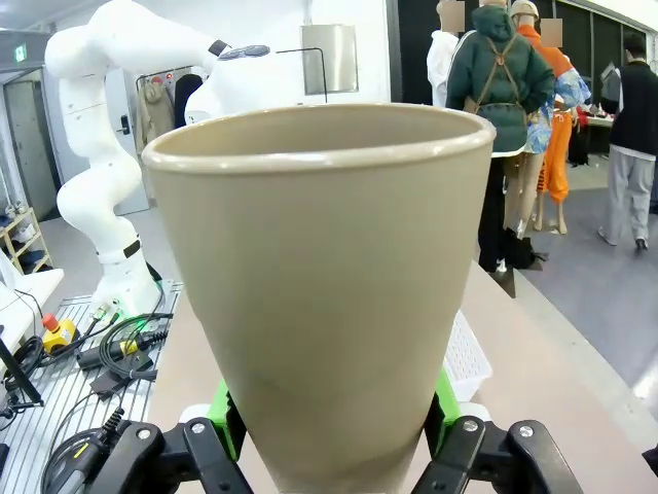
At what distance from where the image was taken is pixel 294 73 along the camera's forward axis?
3512 millimetres

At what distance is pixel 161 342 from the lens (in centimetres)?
77.7

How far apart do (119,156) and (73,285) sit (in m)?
2.325

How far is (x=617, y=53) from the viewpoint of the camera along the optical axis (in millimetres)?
3633

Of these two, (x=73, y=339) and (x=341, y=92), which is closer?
(x=73, y=339)

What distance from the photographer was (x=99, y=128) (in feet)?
2.138

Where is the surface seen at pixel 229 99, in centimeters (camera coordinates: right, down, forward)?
(-12.3, -19.6, 41.5)

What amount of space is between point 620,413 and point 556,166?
1.817 metres

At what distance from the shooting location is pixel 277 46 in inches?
131.95

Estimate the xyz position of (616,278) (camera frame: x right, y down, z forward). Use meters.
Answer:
(1.872, 0.118, 1.934)

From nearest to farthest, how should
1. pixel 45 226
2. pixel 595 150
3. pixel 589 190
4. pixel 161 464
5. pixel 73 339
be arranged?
pixel 161 464 < pixel 73 339 < pixel 589 190 < pixel 45 226 < pixel 595 150

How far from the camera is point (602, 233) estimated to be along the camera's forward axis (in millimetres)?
2390

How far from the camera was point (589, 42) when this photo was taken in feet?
11.839

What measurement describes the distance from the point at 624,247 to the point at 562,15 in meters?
3.363

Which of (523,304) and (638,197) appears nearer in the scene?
(523,304)

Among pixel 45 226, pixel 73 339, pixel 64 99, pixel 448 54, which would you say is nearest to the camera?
pixel 64 99

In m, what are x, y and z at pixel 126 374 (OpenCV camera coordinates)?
(-0.412, 0.230, 0.655)

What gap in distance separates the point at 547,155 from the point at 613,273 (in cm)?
96.5

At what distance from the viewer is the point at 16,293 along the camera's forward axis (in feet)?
2.896

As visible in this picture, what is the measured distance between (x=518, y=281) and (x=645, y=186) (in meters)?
1.406

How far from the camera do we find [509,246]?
2120 mm

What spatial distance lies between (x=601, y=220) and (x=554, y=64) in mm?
1768

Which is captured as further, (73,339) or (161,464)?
(73,339)
